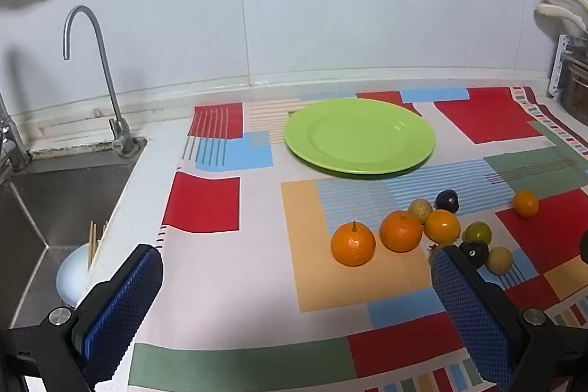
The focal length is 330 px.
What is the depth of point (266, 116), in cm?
54.4
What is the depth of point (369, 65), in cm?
57.9
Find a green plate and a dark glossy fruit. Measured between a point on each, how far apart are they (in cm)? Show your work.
Green plate: pixel (343, 135), depth ≈ 48.0 cm
Dark glossy fruit: pixel (447, 200), depth ≈ 32.5 cm
Gap across the image ≈ 12.2 cm
Depth gap = 48.0 - 32.5 = 15.5 cm
Total distance = sqrt(gap across the image^2 + depth gap^2) = sqrt(12.2^2 + 15.5^2) = 19.7 cm
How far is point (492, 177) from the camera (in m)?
0.383
